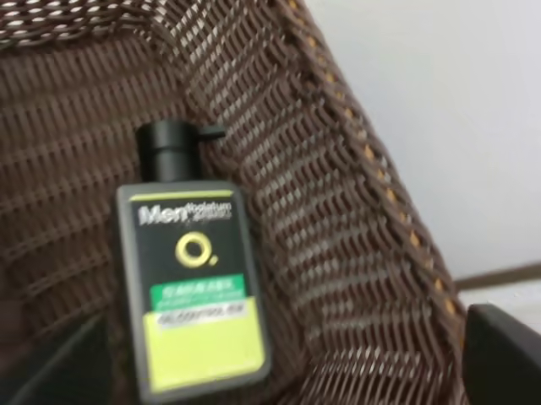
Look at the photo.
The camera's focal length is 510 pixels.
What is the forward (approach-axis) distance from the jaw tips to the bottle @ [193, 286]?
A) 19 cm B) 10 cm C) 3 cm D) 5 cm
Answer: B) 10 cm
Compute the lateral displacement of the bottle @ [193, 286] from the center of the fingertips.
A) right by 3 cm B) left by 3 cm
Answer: B) left by 3 cm
